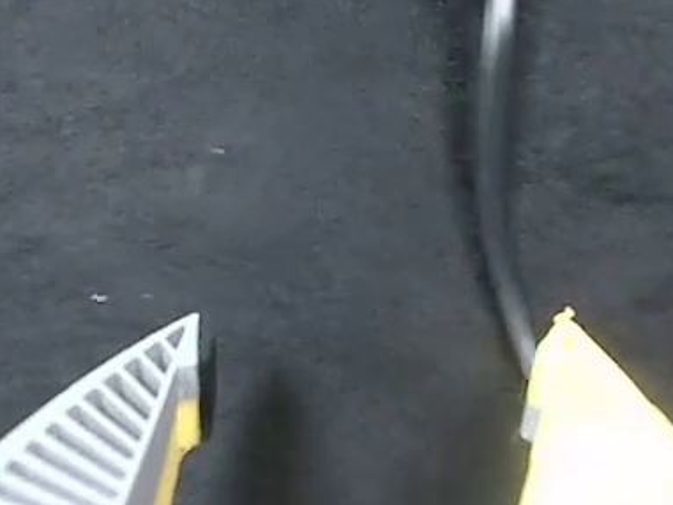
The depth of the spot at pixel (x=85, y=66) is 14.7 centimetres.
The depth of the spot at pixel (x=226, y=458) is 13.6 centimetres.
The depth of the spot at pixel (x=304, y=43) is 14.6 centimetres.
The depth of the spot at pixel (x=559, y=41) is 14.4 centimetres.
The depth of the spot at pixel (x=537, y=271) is 13.8 centimetres.
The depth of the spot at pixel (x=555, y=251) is 13.9 centimetres.
